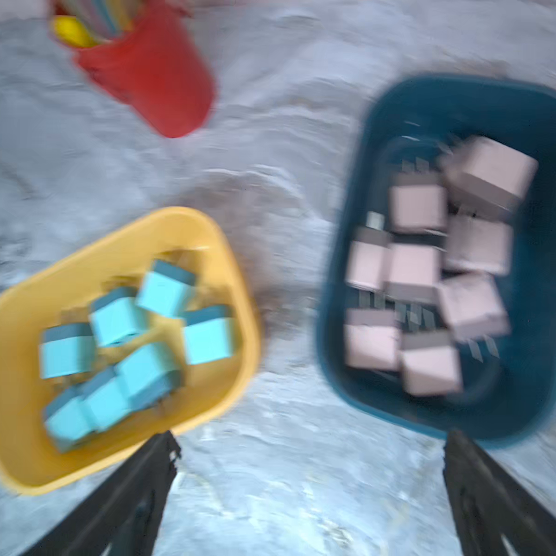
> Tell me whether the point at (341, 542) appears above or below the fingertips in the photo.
Below
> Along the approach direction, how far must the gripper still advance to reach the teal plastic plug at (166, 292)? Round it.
Approximately 19 centimeters
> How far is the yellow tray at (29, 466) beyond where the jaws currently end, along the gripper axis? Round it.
Approximately 10 centimeters
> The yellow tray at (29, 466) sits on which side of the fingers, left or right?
Left
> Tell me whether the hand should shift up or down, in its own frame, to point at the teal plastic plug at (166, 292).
Down
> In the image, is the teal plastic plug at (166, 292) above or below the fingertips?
Above
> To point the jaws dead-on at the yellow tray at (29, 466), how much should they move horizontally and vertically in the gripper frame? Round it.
Left by 24 centimeters, down by 16 centimeters
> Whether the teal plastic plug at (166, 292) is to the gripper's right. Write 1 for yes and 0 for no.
0
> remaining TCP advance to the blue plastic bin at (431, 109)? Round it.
Approximately 23 centimeters
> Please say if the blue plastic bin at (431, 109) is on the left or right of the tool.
Right
